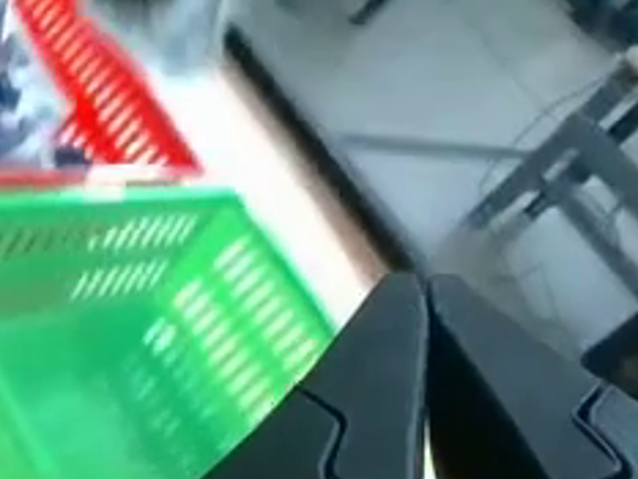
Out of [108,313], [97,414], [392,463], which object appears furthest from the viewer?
[108,313]

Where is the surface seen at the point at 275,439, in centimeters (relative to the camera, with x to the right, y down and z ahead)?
(-0.3, 1.5, 6.7)

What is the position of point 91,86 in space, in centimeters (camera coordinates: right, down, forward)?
(-9.6, -6.6, 38.0)

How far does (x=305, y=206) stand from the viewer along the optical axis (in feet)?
1.72

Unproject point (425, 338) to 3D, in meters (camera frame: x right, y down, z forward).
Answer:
(0.011, 0.009, 0.088)

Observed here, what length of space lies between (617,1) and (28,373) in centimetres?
452.7

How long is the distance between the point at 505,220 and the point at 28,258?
325.5 centimetres

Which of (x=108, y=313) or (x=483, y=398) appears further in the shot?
(x=108, y=313)

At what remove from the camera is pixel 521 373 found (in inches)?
3.07

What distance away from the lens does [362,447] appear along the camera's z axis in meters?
0.07

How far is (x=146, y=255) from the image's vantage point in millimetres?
347

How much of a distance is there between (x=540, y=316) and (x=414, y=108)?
3.480 feet

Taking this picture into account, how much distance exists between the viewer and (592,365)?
9.072 ft

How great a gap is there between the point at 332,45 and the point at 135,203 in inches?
129.74

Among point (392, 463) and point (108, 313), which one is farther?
point (108, 313)

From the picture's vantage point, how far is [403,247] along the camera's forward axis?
1.764ft

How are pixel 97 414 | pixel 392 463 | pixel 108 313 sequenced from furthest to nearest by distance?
pixel 108 313
pixel 97 414
pixel 392 463

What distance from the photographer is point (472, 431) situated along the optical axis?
8.2 centimetres

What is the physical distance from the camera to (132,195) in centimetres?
31.1

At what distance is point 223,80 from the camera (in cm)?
56.2

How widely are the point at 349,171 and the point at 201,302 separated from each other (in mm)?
214

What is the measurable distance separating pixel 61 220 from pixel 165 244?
64 millimetres

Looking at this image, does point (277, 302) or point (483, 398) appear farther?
point (277, 302)
